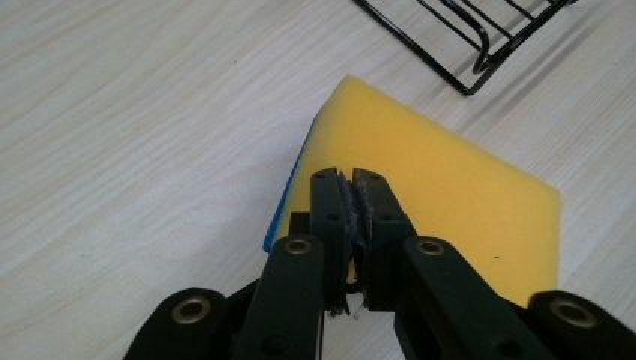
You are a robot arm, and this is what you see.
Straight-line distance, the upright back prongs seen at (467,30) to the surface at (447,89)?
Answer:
1.9 in
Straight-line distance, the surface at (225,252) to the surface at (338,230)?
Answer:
4.0 in
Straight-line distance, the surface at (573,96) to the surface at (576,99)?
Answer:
0.1 in
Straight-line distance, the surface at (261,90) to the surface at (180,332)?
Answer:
6.3 in
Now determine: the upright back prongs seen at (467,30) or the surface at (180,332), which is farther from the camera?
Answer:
the upright back prongs seen at (467,30)
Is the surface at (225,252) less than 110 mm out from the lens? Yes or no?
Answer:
no
